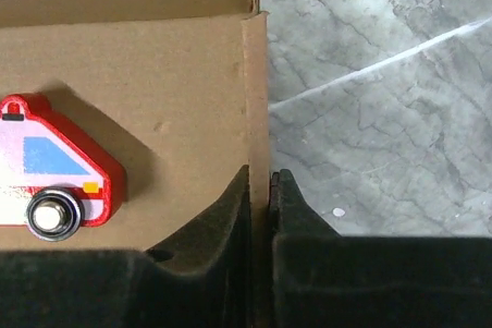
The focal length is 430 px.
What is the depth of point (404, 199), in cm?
16.9
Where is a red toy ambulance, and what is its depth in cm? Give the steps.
Position in the image: (11, 166)
Edges: (27, 95), (27, 225)
Span in pixels = 225 - 95 = 130 px
Real span: about 3.9 cm
Depth = focal length * real span / span in pixels = 430 * 3.9 / 130 = 12.9 cm
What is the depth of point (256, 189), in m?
0.12
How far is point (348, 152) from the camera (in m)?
0.16
